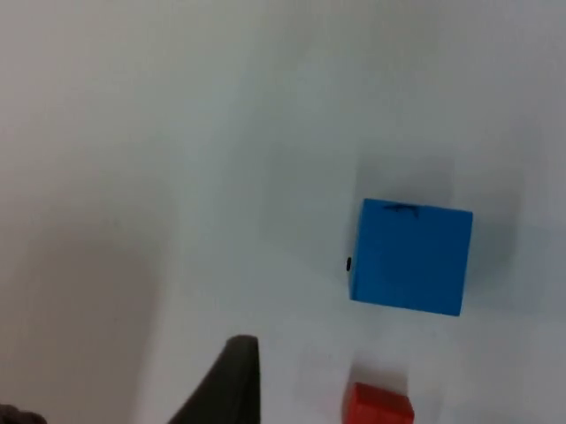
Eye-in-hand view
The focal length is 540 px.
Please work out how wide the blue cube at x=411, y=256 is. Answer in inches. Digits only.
2.0
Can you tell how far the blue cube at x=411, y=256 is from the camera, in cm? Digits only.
25.0
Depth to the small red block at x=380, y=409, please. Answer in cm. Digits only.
27.0
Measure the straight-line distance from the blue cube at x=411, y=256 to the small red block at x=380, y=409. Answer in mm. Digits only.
81
